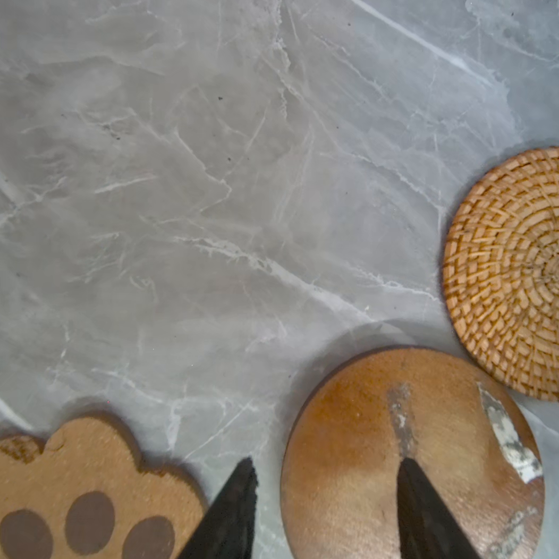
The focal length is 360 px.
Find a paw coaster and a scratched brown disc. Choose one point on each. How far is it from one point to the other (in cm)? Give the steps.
Paw coaster: pixel (76, 525), depth ≈ 14.8 cm
Scratched brown disc: pixel (409, 401), depth ≈ 15.0 cm
Gap in the image plane ≈ 14.6 cm
Depth gap = 15.0 - 14.8 = 0.2 cm
Total distance = sqrt(gap in the image plane^2 + depth gap^2) = sqrt(14.6^2 + 0.2^2) = 14.6 cm
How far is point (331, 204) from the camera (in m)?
0.164
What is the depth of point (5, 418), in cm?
15.6
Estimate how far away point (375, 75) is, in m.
0.168
